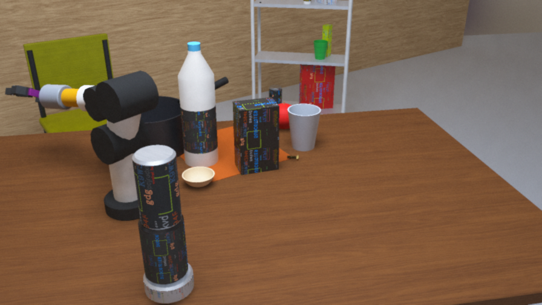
Which has the larger depth value, the cup at x=303, y=126 or the can at x=164, y=253?
(A) the can
(B) the cup
Answer: (B) the cup
distance from camera to the bowl at x=198, y=176?
(A) 4.1 ft
(B) 5.9 ft
(C) 2.8 ft
Answer: (A) 4.1 ft
Depth estimate for the bottle at x=198, y=109, please.
(A) 0.7 ft
(B) 1.2 ft
(C) 4.0 ft
(D) 2.2 ft
Answer: (C) 4.0 ft
In this image, is point x=326, y=117 over 2.7 ft away from the camera?
(A) No
(B) Yes
Answer: (B) Yes
How far into the scene is point x=106, y=174, counting from the camera?
(A) 4.1 ft
(B) 10.1 ft
(C) 6.5 ft
(D) 2.6 ft
Answer: (A) 4.1 ft
